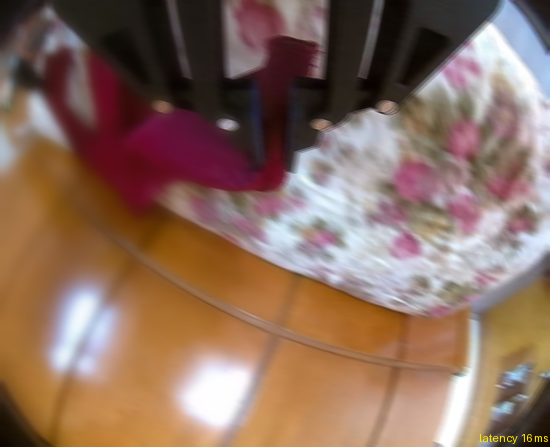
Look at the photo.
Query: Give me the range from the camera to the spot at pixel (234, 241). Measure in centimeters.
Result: 48.1
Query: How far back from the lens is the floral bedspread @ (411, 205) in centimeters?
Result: 25.3
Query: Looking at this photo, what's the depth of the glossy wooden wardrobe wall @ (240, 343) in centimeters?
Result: 38.4
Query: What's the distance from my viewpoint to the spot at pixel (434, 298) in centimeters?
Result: 35.5
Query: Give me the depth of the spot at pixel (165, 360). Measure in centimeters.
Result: 32.0
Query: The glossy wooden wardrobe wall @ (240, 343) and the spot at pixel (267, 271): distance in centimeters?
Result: 18.4
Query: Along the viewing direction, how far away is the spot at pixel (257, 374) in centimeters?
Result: 35.4
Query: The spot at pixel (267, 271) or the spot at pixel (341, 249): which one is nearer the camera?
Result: spot at pixel (341, 249)
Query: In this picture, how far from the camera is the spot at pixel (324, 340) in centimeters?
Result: 42.6
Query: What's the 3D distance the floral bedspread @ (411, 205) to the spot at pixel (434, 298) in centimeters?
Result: 28.2
